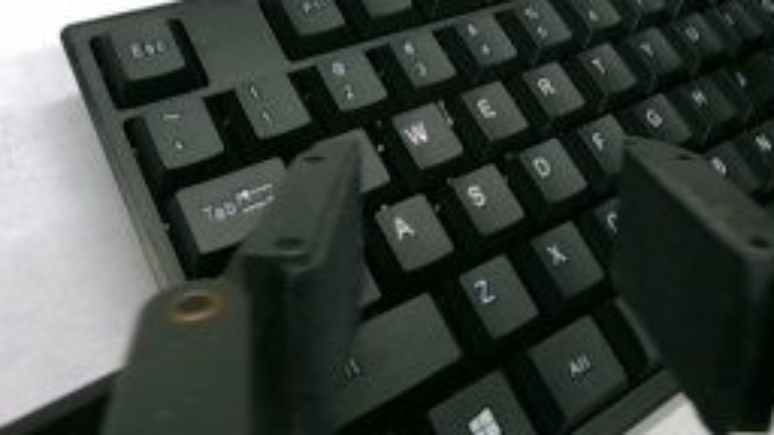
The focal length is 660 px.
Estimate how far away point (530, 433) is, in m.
0.122
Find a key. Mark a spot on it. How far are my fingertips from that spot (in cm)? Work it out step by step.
Where the fingertips would meet: at (494, 188), depth ≈ 11.4 cm
Key: at (569, 376), depth ≈ 13.0 cm
Ahead = object depth - fingertip depth = 13.0 - 11.4 = 1.6 cm
Right of the fingertips ≈ 1.6 cm
Down from the fingertips ≈ 3.8 cm
Total distance = √(ahead² + right² + down²) = √(1.6² + 1.6² + 3.8²) = 4.4 cm
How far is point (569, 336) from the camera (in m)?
0.134
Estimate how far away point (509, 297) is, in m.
0.134
